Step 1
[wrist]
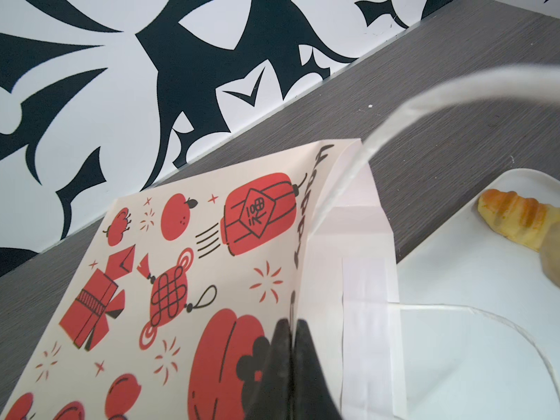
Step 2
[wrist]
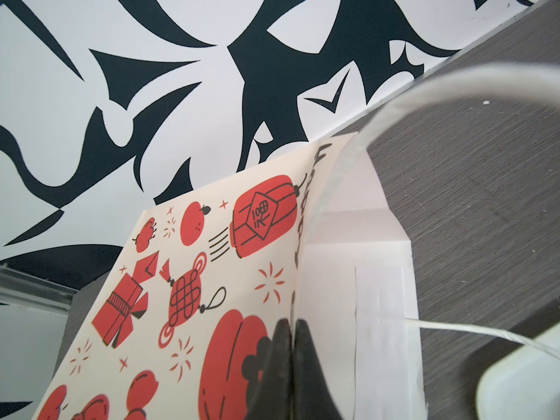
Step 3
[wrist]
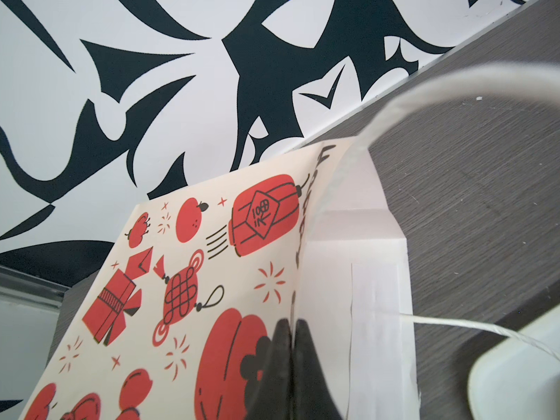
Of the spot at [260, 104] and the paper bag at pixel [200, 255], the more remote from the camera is the spot at [260, 104].
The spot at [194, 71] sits 31.1cm from the camera.
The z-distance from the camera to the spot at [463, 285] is 21.4cm.
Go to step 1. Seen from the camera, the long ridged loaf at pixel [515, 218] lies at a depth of 23.9cm.
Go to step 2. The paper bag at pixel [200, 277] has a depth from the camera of 16.8cm.
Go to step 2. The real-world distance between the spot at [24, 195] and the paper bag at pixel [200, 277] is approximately 35.1cm.
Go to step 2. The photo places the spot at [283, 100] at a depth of 36.8cm.
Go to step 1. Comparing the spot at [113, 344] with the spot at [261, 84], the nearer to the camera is the spot at [113, 344].
